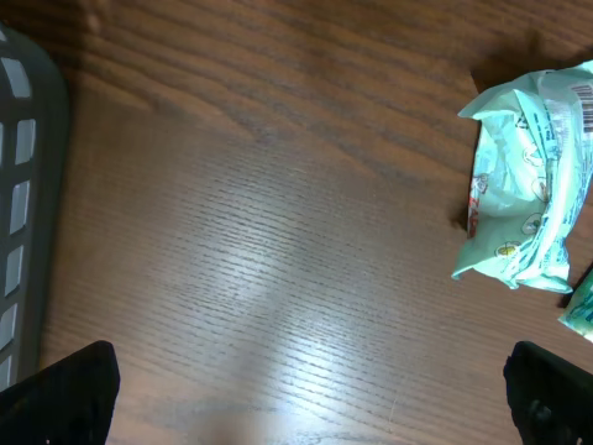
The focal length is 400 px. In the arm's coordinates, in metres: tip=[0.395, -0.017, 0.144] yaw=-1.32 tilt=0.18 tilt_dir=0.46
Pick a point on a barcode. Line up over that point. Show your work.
Barcode: at (584, 92)
Going straight down, the gripper lands at: (317, 209)
Error right in the image: about 0.128 m
Error up in the image: about 0.068 m
Image right, in the arm's axes = (cos(yaw), sin(yaw)) = (cos(-1.32), sin(-1.32)) = (0.248, -0.969)
Image up, in the arm's axes = (-sin(yaw), cos(yaw)) = (0.969, 0.248)
Move = error right * image right + error up * image up = 0.128 * (0.248, -0.969) + 0.068 * (0.969, 0.248) = (0.098, -0.107) m
Target = tip + move = (0.395, -0.017) + (0.098, -0.107) = (0.493, -0.124) m
Distance to move = sqrt(0.098^2 + (-0.107)^2) = 0.145 m
Lined up before moving (within 0.02 m)? 0.145 >= 0.02, so no
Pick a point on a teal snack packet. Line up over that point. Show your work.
Teal snack packet: at (541, 113)
Going straight down, the gripper lands at: (317, 209)
Error right in the image: about 0.103 m
Error up in the image: about 0.058 m
Image right, in the arm's axes = (cos(yaw), sin(yaw)) = (cos(-1.32), sin(-1.32)) = (0.248, -0.969)
Image up, in the arm's axes = (-sin(yaw), cos(yaw)) = (0.969, 0.248)
Move = error right * image right + error up * image up = 0.103 * (0.248, -0.969) + 0.058 * (0.969, 0.248) = (0.082, -0.085) m
Target = tip + move = (0.395, -0.017) + (0.082, -0.085) = (0.477, -0.102) m
Distance to move = sqrt(0.082^2 + (-0.085)^2) = 0.118 m
Lined up before moving (within 0.02 m)? 0.118 >= 0.02, so no
